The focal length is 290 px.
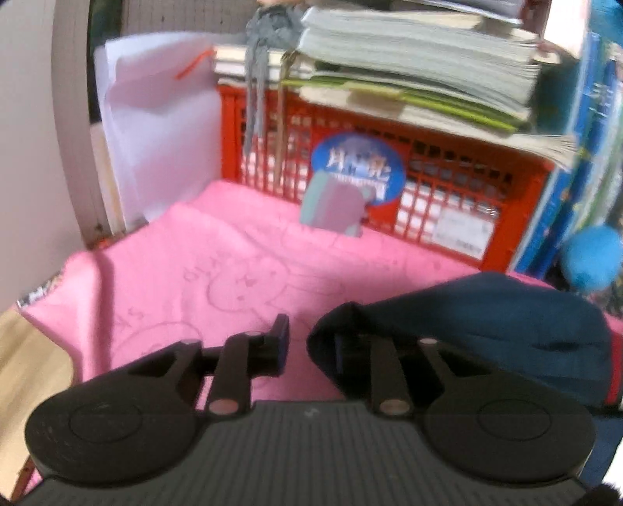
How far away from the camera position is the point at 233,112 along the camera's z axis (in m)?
0.319

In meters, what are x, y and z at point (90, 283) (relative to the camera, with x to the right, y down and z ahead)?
(-0.156, 0.023, 0.162)

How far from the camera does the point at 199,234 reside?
0.227 meters

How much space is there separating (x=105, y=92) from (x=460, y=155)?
1.126ft

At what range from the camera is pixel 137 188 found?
257mm

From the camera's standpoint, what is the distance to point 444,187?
26.6 centimetres

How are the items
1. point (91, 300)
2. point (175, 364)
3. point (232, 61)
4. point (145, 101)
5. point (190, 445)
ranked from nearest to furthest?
1. point (190, 445)
2. point (175, 364)
3. point (91, 300)
4. point (145, 101)
5. point (232, 61)

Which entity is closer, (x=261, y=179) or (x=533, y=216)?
(x=533, y=216)

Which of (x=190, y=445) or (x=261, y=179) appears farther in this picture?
(x=261, y=179)

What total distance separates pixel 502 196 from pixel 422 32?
0.171 meters

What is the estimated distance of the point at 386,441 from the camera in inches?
1.85

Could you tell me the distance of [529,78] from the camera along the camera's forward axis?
132 millimetres

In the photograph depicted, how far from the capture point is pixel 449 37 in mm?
156

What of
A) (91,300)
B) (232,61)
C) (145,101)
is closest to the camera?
(91,300)

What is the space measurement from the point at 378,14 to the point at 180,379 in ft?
0.906

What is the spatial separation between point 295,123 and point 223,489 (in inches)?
13.04

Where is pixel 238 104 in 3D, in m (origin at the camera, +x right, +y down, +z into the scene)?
(-0.089, -0.179, 0.316)

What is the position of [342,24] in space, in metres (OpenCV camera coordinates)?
(0.028, -0.200, 0.199)

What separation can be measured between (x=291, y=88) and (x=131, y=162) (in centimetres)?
18.2

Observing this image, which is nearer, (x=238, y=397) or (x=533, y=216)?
(x=238, y=397)

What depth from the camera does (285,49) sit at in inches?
9.34

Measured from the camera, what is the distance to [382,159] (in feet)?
0.931

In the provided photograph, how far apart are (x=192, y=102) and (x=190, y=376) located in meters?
0.298
